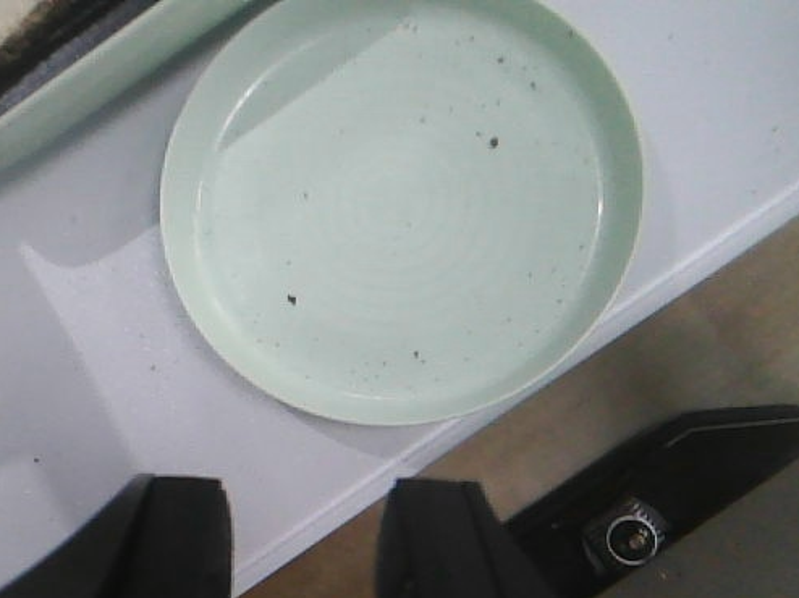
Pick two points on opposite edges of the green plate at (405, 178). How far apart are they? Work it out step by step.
Actual size ≈ 18.3 cm
Edges: (162, 212), (639, 212)
Apparent size = 639 − 162 = 477 px
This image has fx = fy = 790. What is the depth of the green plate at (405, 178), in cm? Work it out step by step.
Distance = focal length × actual size / apparent size = 790 × 18.3 / 477 = 30.3 cm
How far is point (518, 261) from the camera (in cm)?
30.8
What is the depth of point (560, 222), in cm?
30.7
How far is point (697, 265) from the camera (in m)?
0.303
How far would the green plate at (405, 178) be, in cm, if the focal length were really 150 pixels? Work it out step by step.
Distance = focal length × actual size / apparent size = 150 × 18.3 / 477 = 5.8 cm
